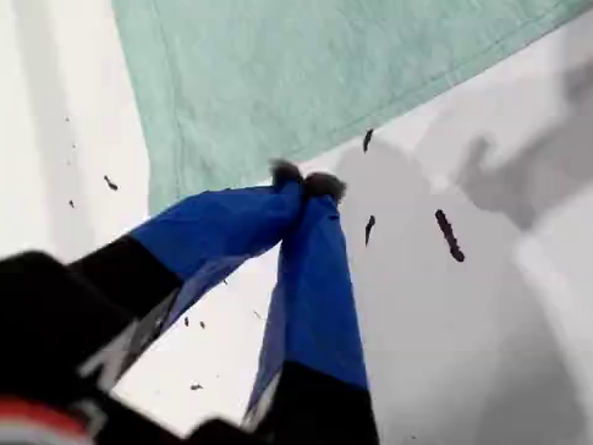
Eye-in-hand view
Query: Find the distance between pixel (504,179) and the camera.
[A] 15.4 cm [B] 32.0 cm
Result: A
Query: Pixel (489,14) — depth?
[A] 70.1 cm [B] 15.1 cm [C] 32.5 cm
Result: B
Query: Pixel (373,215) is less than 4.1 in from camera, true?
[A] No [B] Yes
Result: A
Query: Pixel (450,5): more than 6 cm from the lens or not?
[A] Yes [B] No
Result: A
